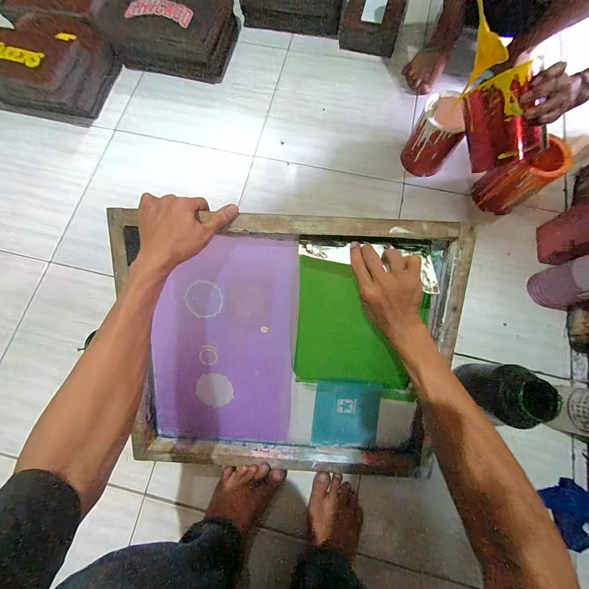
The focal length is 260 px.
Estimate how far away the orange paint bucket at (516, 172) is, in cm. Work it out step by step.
Endpoints: (476, 206), (568, 145)
Actual size ≈ 24.6 cm
Size in the image = √((568 - 476)² + (206 - 145)²) = 110 px
Distance = focal length · actual size / size in the image = 260 · 24.6 / 110 = 58.1 cm
